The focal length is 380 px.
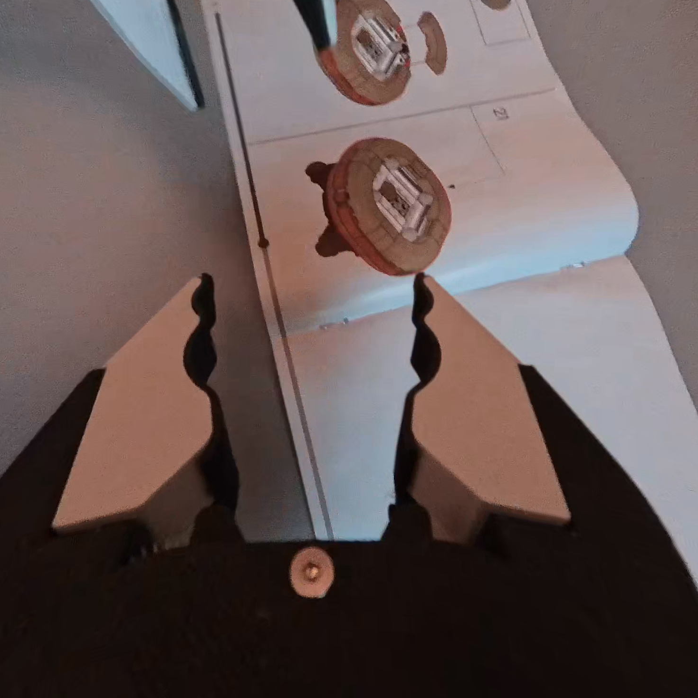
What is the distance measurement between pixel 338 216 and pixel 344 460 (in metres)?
0.11

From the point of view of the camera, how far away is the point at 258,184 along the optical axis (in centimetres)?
17.4

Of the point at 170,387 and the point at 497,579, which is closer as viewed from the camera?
the point at 497,579

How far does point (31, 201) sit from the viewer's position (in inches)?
6.28

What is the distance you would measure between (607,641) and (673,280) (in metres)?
0.20

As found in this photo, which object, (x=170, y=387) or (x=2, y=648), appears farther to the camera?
(x=170, y=387)

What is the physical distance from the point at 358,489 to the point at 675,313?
0.17m

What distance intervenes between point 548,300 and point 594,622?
156 mm

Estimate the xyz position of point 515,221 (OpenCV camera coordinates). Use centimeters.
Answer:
(7.6, -6.1, 18.1)

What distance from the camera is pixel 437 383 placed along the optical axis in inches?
3.46

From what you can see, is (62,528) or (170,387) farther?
(170,387)

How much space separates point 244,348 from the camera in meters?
0.17

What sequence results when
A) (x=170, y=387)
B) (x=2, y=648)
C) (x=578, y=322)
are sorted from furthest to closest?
(x=578, y=322) > (x=170, y=387) > (x=2, y=648)

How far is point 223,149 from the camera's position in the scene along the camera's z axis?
174 mm

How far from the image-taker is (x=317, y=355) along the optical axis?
0.561 feet

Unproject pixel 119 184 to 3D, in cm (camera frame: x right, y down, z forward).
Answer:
(-11.0, -7.9, 16.6)

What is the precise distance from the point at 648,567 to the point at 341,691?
46 millimetres

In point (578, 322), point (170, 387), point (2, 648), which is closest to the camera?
point (2, 648)

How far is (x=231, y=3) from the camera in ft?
0.59

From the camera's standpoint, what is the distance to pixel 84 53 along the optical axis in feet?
0.55

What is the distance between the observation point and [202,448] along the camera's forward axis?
2.80 inches

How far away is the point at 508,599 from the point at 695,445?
18.9 cm

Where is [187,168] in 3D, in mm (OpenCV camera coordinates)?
(-79, -88, 171)
